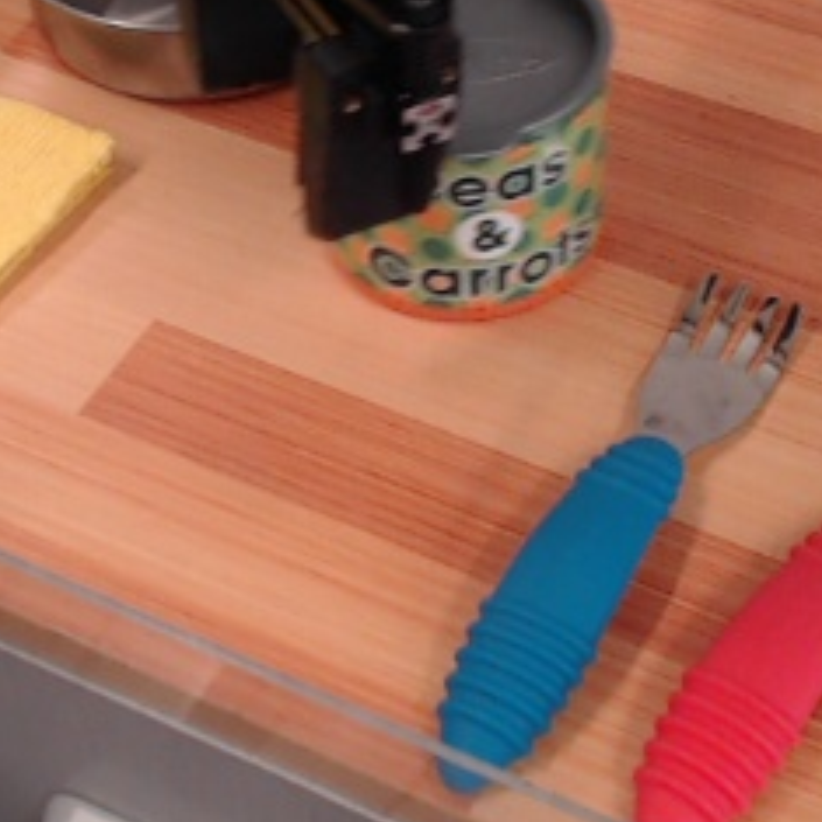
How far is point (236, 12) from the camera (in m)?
0.452
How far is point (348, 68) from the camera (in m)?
0.385
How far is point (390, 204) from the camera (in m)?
0.426
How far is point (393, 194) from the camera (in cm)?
42.4
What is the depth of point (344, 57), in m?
0.387
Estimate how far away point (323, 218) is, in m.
0.417
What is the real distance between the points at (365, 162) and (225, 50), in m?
0.058
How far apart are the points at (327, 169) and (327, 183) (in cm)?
0.4
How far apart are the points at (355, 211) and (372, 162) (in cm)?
1.2
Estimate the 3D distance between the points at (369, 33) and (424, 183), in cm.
4.6
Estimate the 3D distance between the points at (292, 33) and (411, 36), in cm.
9.0
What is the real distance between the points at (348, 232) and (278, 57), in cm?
6.3
